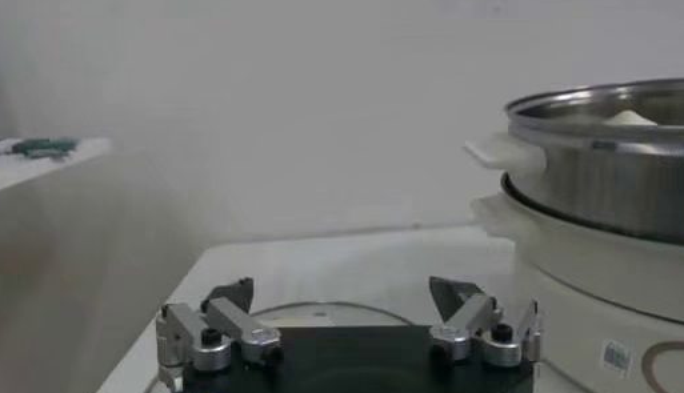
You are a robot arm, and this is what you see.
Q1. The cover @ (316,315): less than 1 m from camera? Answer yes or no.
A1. yes

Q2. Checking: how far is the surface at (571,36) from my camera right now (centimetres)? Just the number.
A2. 63

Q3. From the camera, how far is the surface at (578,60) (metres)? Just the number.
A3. 0.64

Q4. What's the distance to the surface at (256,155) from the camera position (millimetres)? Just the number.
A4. 697

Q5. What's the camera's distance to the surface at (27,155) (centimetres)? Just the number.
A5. 49

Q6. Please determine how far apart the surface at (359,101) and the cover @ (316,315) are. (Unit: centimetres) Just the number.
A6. 33

